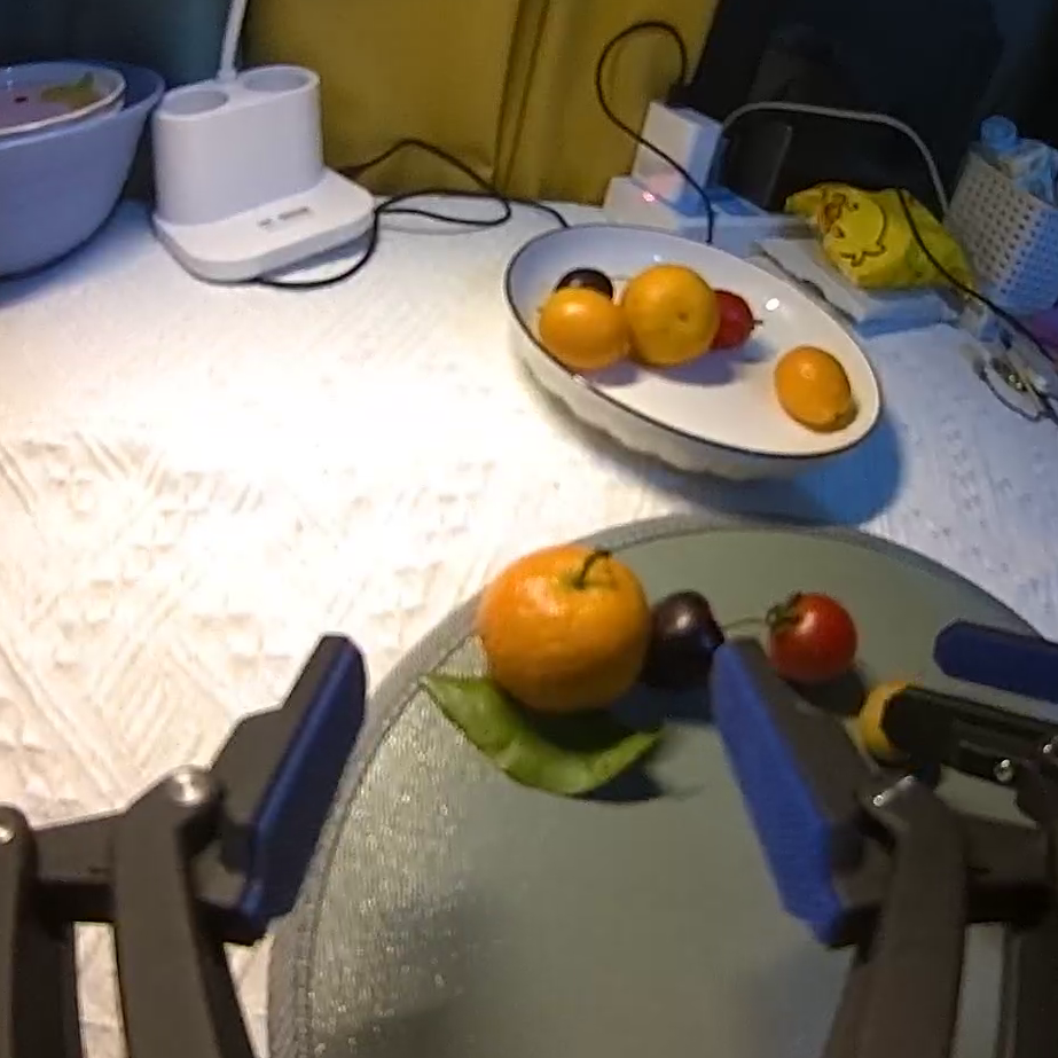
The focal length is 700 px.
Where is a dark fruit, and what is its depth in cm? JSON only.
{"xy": [688, 634], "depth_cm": 18.3}
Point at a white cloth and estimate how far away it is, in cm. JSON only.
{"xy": [32, 597], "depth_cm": 16.4}
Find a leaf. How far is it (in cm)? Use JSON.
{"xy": [554, 752], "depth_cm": 17.1}
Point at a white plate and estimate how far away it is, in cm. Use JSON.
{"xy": [713, 416], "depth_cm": 29.0}
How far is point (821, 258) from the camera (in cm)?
41.9
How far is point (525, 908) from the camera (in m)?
0.142
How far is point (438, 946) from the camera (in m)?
0.131
